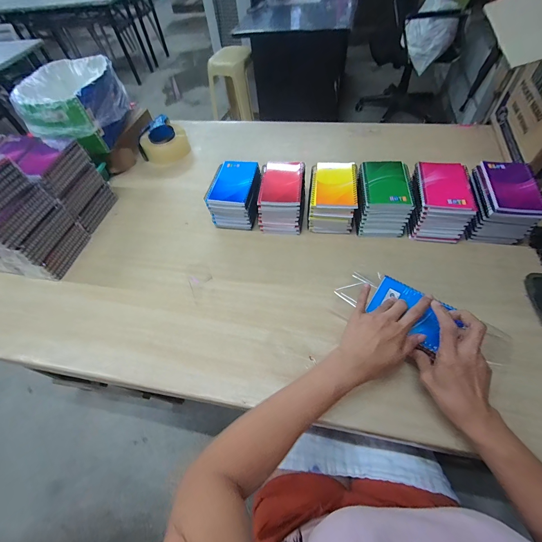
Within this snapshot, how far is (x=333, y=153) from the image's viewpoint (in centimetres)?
84.6

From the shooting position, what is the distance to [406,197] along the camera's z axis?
53.3cm

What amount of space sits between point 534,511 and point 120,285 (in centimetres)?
70.8

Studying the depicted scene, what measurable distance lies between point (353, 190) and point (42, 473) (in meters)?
1.767

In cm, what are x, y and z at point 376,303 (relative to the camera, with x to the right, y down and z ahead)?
(17.3, 5.4, 46.0)

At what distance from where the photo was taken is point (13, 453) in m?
1.339

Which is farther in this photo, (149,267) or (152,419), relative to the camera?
(152,419)

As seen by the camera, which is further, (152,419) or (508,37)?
(152,419)

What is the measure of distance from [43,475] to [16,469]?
0.153 m

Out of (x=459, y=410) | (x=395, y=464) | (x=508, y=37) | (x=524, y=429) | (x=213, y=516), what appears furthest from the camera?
(x=508, y=37)

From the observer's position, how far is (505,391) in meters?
0.417

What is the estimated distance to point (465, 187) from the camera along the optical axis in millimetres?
549

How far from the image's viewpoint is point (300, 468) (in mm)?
501

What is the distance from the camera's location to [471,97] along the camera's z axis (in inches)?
84.64

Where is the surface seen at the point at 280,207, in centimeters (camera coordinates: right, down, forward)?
(1.9, -13.2, 57.8)

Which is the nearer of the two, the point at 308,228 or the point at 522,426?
the point at 522,426

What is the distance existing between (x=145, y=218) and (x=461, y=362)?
0.715 m

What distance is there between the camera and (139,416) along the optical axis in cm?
130.2

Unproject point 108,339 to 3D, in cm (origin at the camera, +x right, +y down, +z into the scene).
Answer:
(-30.6, 12.9, 52.6)

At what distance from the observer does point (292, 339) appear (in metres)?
0.495

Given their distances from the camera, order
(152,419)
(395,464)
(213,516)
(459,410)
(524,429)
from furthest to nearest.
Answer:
1. (152,419)
2. (395,464)
3. (524,429)
4. (459,410)
5. (213,516)

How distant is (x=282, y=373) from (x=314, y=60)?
2.140 meters

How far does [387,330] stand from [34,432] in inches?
71.52
